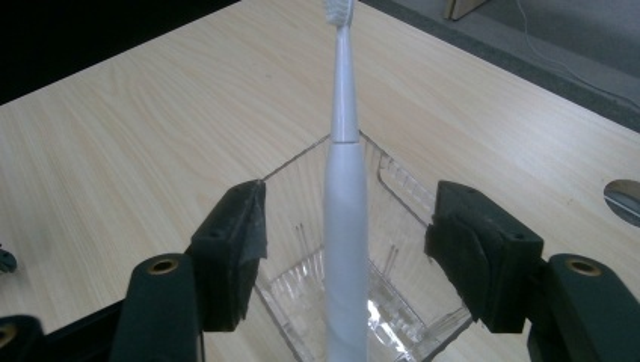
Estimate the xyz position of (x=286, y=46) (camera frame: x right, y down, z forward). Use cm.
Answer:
(-4.3, -17.5, 42.4)

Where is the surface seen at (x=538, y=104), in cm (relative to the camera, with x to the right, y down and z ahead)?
(22.7, -7.9, 33.9)

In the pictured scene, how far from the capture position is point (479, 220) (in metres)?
0.08

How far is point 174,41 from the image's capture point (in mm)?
447

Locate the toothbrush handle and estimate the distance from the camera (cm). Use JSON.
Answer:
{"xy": [344, 227], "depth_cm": 15.0}

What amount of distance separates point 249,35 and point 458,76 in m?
0.27

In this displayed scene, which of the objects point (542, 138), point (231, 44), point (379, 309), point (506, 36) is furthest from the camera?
point (506, 36)

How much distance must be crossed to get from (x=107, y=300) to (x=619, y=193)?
1.416 feet

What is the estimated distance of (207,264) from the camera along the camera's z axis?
0.223 feet

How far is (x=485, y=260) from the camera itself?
73mm

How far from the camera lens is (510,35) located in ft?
3.99

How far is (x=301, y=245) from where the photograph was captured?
0.24 metres

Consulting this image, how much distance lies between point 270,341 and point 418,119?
0.809ft

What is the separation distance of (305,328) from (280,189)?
0.357ft

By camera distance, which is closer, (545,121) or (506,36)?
(545,121)

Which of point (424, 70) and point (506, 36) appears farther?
point (506, 36)

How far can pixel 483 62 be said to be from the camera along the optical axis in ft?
1.26

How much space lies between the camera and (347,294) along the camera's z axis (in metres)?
0.15

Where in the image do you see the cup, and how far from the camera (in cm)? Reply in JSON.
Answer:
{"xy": [400, 300], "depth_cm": 23.5}
